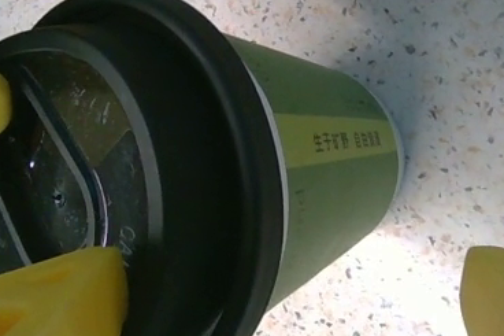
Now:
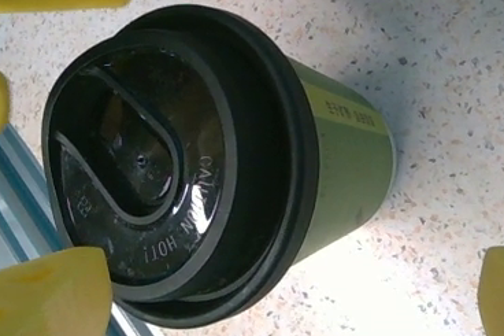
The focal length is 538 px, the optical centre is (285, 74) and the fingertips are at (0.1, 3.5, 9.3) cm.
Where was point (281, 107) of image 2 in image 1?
[230, 137]
